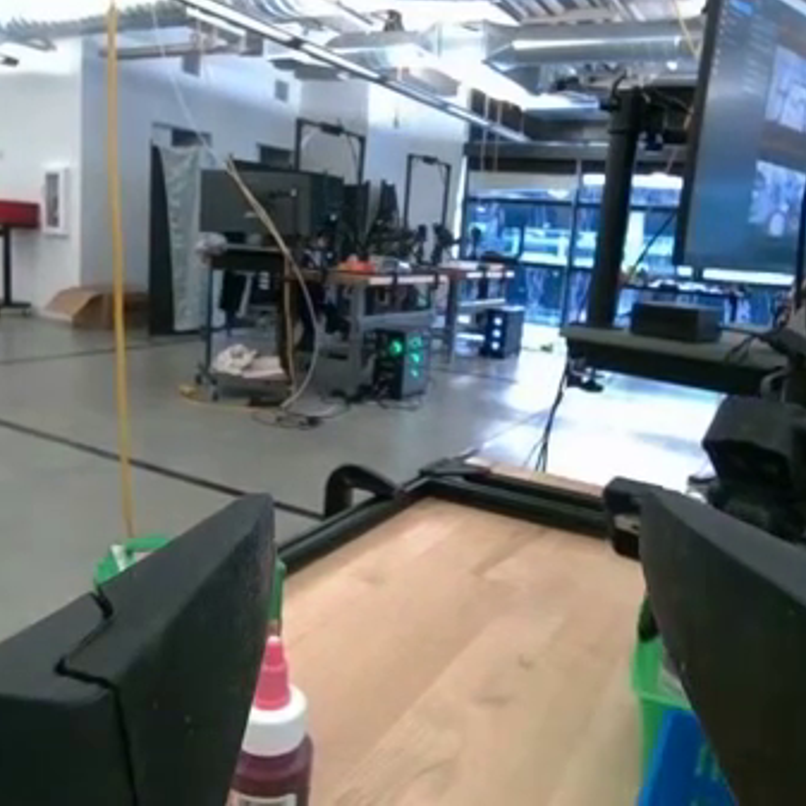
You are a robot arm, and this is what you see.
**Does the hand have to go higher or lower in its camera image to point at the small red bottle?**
down

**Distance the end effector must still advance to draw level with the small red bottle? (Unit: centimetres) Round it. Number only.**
12

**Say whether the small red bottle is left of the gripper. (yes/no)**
Yes.

